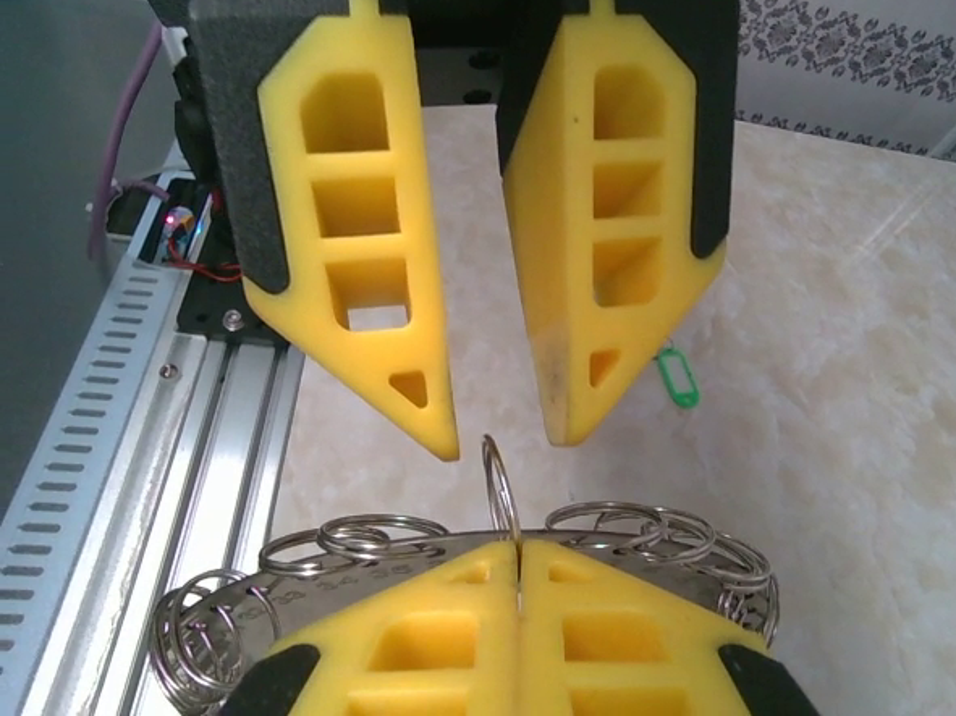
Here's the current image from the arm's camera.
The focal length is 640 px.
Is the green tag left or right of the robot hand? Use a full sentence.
Horizontally, the green tag is offset from the gripper to the right.
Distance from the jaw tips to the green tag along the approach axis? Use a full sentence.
The remaining forward travel before the fingers are even with the green tag is 345 millimetres.
